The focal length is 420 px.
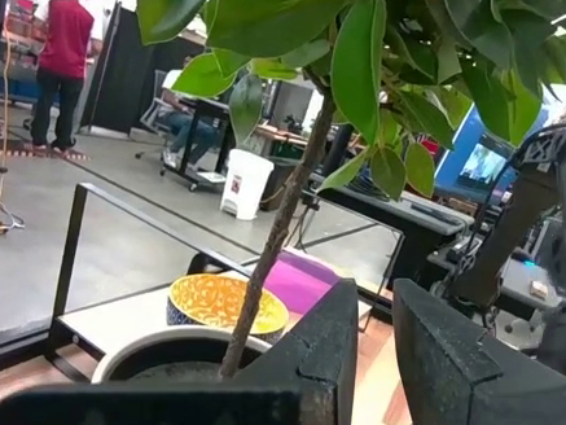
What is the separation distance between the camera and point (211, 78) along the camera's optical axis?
20.2 cm

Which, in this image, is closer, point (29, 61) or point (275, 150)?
point (29, 61)

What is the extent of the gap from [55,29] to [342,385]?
4.404m

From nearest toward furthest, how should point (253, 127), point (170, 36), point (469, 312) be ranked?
point (170, 36), point (253, 127), point (469, 312)

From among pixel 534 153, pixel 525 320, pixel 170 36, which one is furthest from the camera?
pixel 525 320

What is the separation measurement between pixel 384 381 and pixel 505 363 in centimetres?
55.3

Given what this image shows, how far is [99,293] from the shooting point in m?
2.479

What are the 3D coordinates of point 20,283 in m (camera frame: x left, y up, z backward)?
(1.360, -0.371, -2.364)

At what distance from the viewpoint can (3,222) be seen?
9.943 feet

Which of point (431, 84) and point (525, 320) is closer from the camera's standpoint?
point (431, 84)

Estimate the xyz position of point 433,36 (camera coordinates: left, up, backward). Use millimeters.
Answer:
(-51, 59, -137)

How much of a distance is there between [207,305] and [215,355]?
0.152 meters

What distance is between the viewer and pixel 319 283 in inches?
29.62

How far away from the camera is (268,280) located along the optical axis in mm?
708

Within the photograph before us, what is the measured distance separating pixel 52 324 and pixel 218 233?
3538 mm

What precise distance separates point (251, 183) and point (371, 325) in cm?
378.8

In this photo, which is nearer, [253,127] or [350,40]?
[350,40]

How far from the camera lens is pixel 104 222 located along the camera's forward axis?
350.3 cm

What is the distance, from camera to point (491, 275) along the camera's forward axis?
63.0 cm

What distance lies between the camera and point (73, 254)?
427 mm

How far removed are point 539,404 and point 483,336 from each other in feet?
0.097

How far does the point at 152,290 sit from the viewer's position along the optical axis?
54.7 cm

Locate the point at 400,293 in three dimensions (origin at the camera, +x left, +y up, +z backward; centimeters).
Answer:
(-2.7, -1.8, -9.1)
